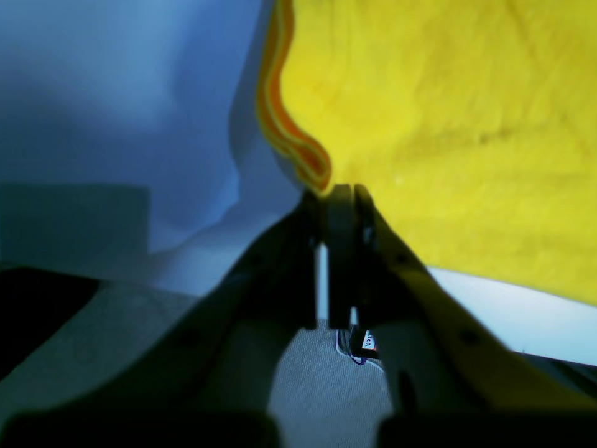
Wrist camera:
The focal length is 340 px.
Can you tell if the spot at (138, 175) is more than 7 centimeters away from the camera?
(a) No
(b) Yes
(b)

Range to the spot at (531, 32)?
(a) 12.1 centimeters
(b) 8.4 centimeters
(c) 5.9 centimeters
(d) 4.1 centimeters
(a)

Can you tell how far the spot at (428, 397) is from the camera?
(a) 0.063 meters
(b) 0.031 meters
(a)

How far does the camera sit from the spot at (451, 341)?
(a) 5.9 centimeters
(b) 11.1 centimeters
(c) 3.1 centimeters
(a)

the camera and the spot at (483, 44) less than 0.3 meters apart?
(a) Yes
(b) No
(a)

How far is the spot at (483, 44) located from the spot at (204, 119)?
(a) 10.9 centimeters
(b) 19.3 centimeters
(a)

